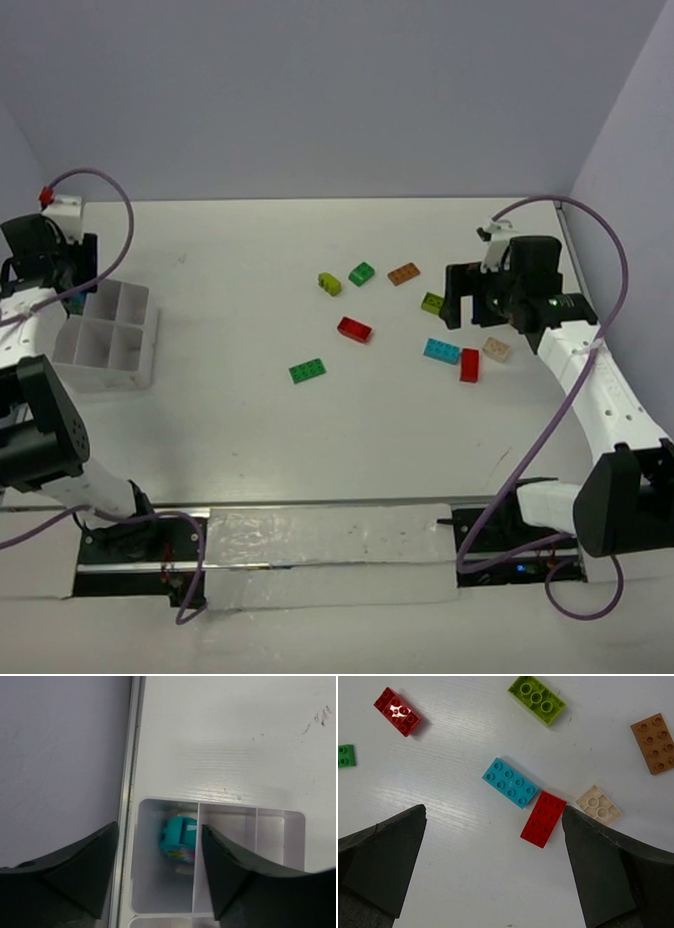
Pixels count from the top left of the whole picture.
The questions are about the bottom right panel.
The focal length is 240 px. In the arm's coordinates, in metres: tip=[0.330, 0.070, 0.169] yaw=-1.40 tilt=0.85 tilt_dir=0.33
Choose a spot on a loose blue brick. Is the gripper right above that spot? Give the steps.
Loose blue brick: pixel (511, 782)
Spot straight below the gripper: (519, 791)
Error right in the picture: about -0.009 m
Error up in the picture: about 0.011 m
Picture right, in the arm's axes = (cos(yaw), sin(yaw)) = (cos(-1.40), sin(-1.40)) = (0.170, -0.985)
Picture up, in the arm's axes = (-sin(yaw), cos(yaw)) = (0.985, 0.170)
Move = error right * picture right + error up * picture up = -0.009 * (0.170, -0.985) + 0.011 * (0.985, 0.170) = (0.009, 0.011) m
Goal = tip + move = (0.330, 0.070) + (0.009, 0.011) = (0.339, 0.081) m
Distance to move = sqrt(0.009^2 + 0.011^2) = 0.014 m
Lined up (within 0.02 m)? 0.014 < 0.02, so yes
